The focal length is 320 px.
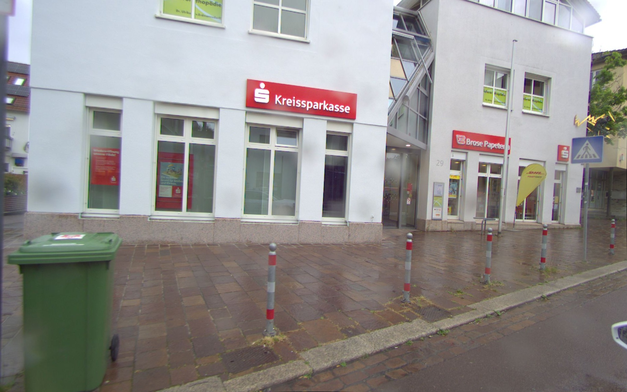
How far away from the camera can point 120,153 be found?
24.2 ft

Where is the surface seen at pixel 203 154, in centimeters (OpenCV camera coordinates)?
(-288, -108, 824)

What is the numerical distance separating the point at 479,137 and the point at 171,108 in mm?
11235

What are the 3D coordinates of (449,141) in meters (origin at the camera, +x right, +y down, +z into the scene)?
(5.17, -2.12, 12.44)

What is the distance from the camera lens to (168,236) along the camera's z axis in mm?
7640

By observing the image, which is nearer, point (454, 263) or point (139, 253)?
point (139, 253)

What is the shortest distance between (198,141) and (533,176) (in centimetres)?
1255

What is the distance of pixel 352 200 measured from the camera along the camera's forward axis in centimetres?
877

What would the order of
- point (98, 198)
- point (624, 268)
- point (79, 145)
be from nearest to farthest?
point (79, 145) < point (98, 198) < point (624, 268)

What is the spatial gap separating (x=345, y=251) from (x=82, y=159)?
6671 millimetres

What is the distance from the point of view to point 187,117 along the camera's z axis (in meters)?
7.88

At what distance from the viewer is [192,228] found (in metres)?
7.78

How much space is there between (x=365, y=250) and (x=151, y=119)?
20.6ft

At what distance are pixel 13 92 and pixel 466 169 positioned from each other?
142 feet

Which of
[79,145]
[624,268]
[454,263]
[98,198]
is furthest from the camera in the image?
[454,263]

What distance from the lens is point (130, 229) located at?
7.46m

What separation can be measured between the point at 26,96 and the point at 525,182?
52.2ft

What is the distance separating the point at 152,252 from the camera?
753 cm

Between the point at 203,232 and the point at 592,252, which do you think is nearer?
the point at 203,232

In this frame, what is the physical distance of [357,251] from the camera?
344 inches

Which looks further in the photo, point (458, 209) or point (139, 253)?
point (458, 209)

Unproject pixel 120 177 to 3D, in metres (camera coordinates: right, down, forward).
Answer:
(-4.51, -0.47, 7.39)

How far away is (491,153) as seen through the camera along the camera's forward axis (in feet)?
43.6
